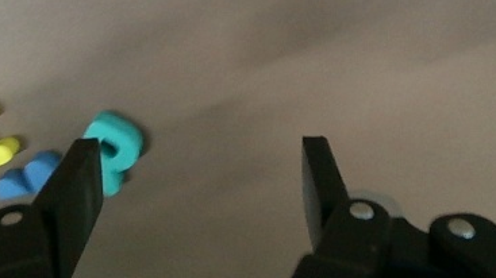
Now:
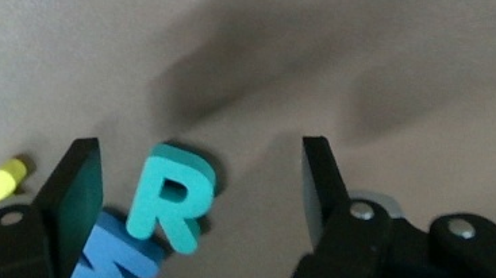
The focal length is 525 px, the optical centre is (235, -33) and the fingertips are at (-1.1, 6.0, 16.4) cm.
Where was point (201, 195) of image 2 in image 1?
[128, 155]
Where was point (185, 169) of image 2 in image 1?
[120, 135]
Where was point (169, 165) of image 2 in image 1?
[107, 130]
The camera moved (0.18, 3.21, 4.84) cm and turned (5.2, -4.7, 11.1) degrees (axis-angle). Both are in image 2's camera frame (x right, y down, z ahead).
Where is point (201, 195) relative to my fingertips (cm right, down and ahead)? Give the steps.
In image 1: (128, 155)
Lens distortion: small
Corrected for the turn = (128, 155) rotated by (-5.2, 4.7, -11.1) degrees = (212, 222)
Shift in y = 222 − 195 = 27 px
Pixels from centre = 222 − (-33) = 255 px
Depth = (focal length × move down − pixels from centre × move ahead) ÷ shift = (525 × 3.21 − 255 × 4.84) ÷ 27 = (1685.25 − 1234.2) ÷ 27 = 451.05 ÷ 27 = 16.7 cm
Right of the camera = (x − centre x) × depth ÷ focal length = (201 − 235) × 16.7 ÷ 525 = -1.1 cm
Down from the camera = (y − centre y) × depth ÷ focal length = (195 − (-33)) × 16.7 ÷ 525 = 7.3 cm
From the fingertips = (right, down, depth) − fingertips = (-1.1, 7.3, 16.7) − (-1.1, 6.0, 16.4) = (0.0, 1.3, 0.3) cm
Would closing now pinch that exact spot? maybe
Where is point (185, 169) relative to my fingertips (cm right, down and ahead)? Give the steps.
In image 1: (120, 135)
Lens distortion: small
Corrected for the turn = (120, 135) rotated by (-5.2, 4.7, -11.1) degrees = (201, 202)
Shift in y = 202 − 169 = 33 px
Pixels from centre = 202 − (-33) = 235 px
Depth = (focal length × move down − pixels from centre × move ahead) ÷ shift = (525 × 3.21 − 235 × 4.84) ÷ 33 = (1685.25 − 1137.4) ÷ 33 = 547.85 ÷ 33 = 16.6 cm
Right of the camera = (x − centre x) × depth ÷ focal length = (185 − 235) × 16.6 ÷ 525 = -1.6 cm
Down from the camera = (y − centre y) × depth ÷ focal length = (169 − (-33)) × 16.6 ÷ 525 = 6.4 cm
From the fingertips = (right, down, depth) − fingertips = (-1.6, 6.4, 16.6) − (-1.1, 6.0, 16.4) = (-0.5, 0.4, 0.2) cm
Would closing now pinch that exact spot? yes
